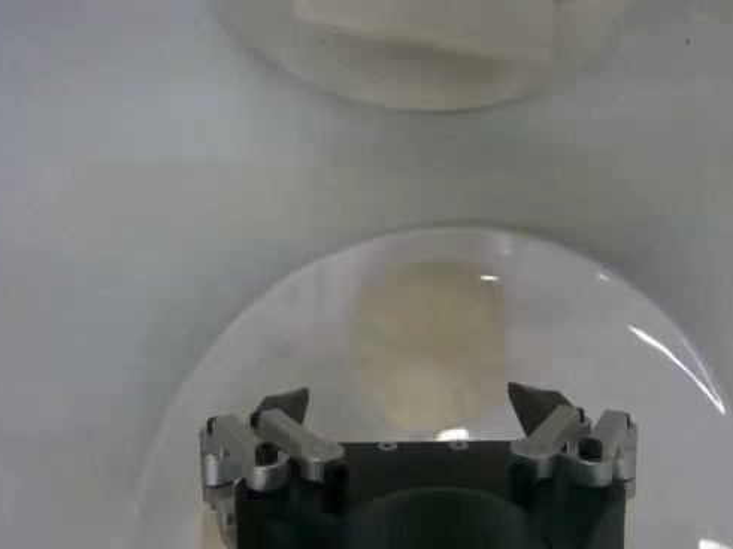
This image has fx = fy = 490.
> From this vantage point, how far off is the pale baozi located at (424,342), in centimetres? Round it. Tell me briefly.
The pale baozi located at (424,342) sits 25 centimetres from the camera.
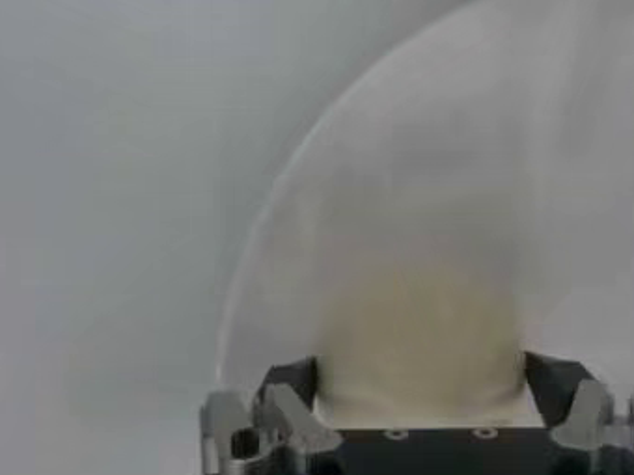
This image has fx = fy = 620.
> From this vantage point, how far off is the baozi located at (416,326), in centimetres? Round it. Tell me briefly.
The baozi located at (416,326) sits 23 centimetres from the camera.
